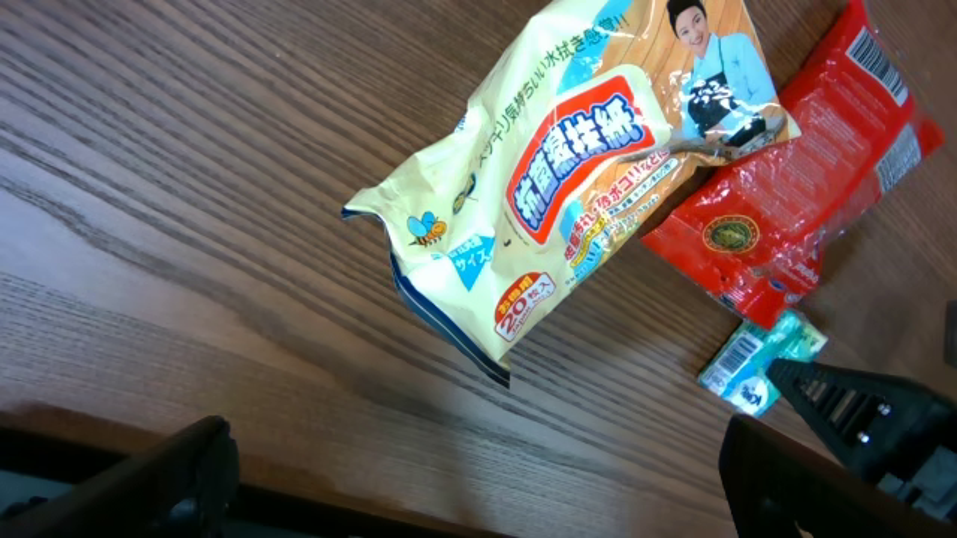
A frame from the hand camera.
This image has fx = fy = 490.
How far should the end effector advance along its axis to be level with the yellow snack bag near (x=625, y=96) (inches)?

6.0

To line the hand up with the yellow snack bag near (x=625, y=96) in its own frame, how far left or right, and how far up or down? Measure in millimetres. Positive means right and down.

64, -48

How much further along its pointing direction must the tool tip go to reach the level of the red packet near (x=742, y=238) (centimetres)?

18.1

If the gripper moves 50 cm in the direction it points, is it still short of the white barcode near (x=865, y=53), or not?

No.

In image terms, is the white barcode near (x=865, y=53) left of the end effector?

No.

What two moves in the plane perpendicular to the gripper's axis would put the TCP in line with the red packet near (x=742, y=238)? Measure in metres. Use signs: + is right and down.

0.148, 0.031

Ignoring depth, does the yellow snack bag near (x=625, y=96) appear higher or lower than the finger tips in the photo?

Higher.

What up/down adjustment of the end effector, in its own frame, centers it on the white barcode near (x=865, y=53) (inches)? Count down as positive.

-2.5

